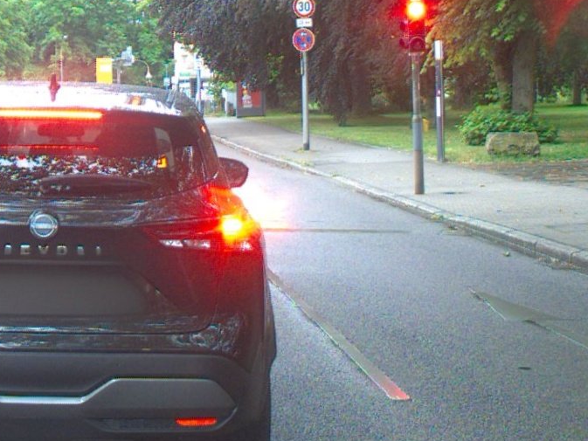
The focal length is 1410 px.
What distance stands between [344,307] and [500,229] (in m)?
7.06

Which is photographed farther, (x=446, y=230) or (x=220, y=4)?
(x=220, y=4)

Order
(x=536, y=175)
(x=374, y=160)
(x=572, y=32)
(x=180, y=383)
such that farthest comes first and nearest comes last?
1. (x=572, y=32)
2. (x=374, y=160)
3. (x=536, y=175)
4. (x=180, y=383)

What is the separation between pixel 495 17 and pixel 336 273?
2272cm

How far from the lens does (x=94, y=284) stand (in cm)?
511

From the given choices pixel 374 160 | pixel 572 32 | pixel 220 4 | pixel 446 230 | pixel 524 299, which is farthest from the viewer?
pixel 220 4

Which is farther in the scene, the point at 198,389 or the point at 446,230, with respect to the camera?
the point at 446,230

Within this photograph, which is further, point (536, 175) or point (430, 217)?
point (536, 175)

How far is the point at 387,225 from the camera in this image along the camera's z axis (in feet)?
61.3

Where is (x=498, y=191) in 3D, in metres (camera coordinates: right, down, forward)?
(3.22, -0.46, 23.13)

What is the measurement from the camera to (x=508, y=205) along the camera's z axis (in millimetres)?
20587

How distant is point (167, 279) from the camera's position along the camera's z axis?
513 cm

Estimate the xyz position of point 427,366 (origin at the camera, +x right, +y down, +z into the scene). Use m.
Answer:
(0.80, 0.83, 8.79)

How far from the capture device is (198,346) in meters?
5.14

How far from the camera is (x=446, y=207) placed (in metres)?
20.8

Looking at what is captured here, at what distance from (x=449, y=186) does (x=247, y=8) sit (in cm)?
2742

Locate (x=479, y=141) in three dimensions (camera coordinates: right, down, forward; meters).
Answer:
(4.51, -1.86, 35.47)

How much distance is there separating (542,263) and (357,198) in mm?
8630

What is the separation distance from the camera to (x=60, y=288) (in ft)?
16.6

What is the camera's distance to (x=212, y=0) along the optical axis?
183 feet

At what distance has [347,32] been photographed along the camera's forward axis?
174 ft

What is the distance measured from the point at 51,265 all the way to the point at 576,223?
13.0 m

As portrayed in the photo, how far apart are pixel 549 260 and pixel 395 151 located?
2104cm
